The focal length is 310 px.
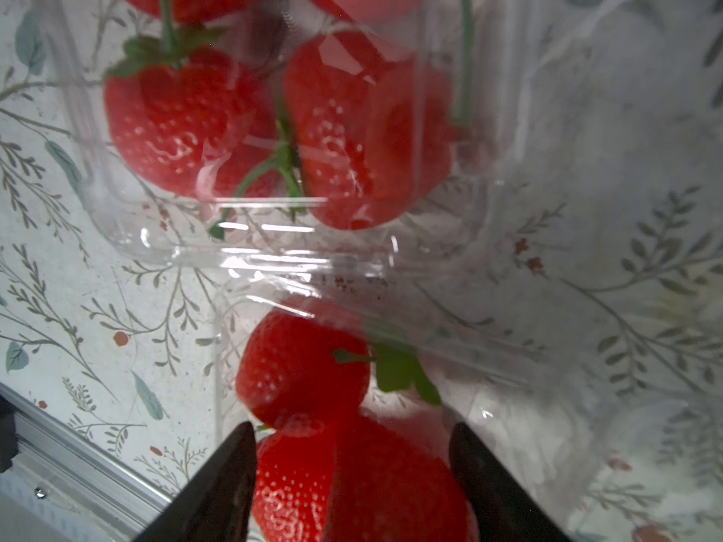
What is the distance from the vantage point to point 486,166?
0.086 meters

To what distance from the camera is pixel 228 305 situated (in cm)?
12.6

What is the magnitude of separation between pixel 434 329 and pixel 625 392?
0.060 meters

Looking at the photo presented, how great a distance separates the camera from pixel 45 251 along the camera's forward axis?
0.471 feet

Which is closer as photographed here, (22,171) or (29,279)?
(22,171)

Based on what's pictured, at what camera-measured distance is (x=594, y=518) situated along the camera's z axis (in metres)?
0.116

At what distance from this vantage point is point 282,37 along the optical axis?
0.087m

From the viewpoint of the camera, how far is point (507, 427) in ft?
0.368

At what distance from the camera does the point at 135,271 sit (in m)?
0.133

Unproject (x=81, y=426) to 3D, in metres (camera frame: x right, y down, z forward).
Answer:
(-0.175, 0.090, 0.190)

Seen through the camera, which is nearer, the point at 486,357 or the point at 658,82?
the point at 658,82

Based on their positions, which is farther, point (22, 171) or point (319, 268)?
point (22, 171)

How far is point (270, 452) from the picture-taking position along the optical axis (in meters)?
0.098

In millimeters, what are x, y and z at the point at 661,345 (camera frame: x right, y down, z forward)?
(86, 20, 91)

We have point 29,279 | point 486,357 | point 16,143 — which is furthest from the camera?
point 29,279

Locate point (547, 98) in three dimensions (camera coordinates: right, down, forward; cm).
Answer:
(4.7, -4.0, 7.7)

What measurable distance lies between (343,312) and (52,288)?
0.502ft

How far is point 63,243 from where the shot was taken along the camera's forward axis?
0.138 m

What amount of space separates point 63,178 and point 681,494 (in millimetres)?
254

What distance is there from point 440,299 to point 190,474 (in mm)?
174

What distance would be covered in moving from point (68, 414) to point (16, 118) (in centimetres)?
16.1

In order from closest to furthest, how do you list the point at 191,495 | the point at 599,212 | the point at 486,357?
the point at 191,495
the point at 599,212
the point at 486,357

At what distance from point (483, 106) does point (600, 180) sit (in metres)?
0.035
